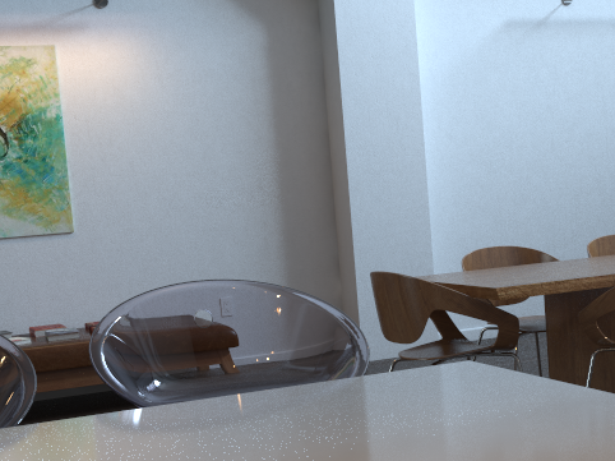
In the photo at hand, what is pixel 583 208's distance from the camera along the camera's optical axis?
8804 mm

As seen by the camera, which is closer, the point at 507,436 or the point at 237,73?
the point at 507,436

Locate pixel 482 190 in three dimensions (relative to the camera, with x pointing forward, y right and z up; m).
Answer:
(8.50, 1.33, 0.30)

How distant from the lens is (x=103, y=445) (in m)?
1.55

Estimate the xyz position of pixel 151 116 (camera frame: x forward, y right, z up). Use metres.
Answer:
(7.67, -1.03, 0.75)

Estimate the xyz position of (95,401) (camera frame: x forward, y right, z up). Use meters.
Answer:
(7.17, -1.33, -1.08)

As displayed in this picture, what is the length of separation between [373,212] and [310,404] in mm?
6191

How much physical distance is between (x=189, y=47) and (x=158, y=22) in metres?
0.26

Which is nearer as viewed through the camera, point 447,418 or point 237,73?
point 447,418

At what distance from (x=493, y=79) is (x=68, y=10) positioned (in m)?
3.12

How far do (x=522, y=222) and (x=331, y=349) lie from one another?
6543 millimetres

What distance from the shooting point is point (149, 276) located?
7.66m

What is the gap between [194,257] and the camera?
25.5 ft

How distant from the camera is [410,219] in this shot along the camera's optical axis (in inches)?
314

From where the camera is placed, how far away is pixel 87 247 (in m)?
7.52

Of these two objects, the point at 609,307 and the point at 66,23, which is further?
the point at 66,23

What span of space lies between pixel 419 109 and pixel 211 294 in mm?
5782

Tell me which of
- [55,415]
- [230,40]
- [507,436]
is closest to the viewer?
[507,436]

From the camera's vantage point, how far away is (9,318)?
7.36 meters

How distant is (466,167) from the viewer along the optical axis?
8451mm

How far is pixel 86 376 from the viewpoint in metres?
6.66

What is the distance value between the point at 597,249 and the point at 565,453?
512cm

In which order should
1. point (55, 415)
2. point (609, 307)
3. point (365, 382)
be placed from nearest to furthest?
point (365, 382)
point (609, 307)
point (55, 415)
